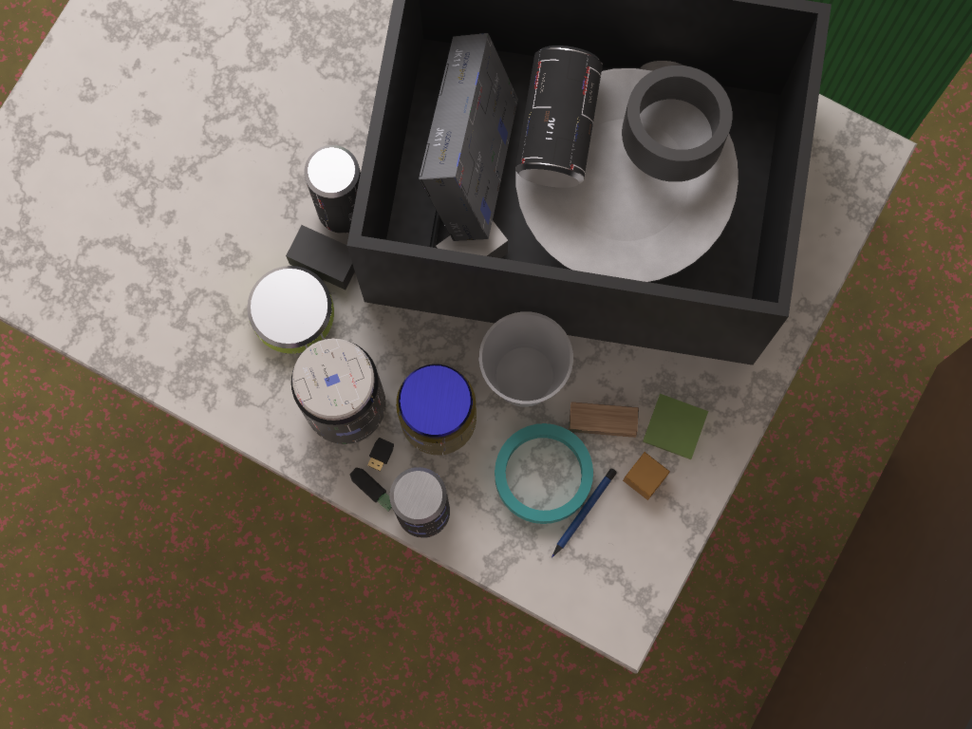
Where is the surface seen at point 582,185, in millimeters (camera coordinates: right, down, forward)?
(94, -175, 1726)

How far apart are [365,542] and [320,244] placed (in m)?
0.776

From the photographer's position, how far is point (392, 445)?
1.766 metres

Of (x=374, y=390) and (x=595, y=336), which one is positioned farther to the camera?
(x=595, y=336)

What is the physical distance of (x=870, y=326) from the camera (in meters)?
2.520

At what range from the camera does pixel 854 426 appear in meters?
2.491

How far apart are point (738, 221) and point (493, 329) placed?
29.8 centimetres

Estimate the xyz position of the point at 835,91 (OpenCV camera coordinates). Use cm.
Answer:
(43.6, -34.0, 219.8)

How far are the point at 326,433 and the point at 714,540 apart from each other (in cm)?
90.2

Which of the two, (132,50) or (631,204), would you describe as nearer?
(631,204)

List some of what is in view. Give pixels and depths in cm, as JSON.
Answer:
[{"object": "cup", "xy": [526, 358], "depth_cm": 178.6}]

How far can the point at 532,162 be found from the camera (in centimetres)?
164.9

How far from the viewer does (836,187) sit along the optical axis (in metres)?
1.825

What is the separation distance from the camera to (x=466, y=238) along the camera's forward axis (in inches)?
68.48

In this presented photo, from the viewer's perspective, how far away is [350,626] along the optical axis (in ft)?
8.002

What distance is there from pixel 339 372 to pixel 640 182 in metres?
0.351

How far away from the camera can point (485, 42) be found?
174.5 cm
